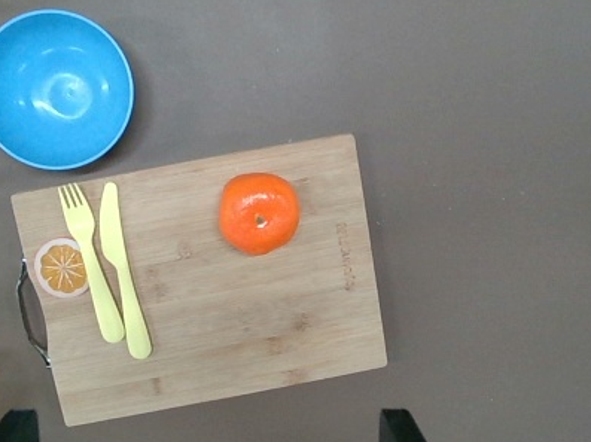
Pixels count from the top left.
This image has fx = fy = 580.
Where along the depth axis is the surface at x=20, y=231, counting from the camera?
523 mm
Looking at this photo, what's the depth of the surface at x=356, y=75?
561 mm
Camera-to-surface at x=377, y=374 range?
609 mm
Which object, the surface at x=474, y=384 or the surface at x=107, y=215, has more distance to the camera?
the surface at x=474, y=384
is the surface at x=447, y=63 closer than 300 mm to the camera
no
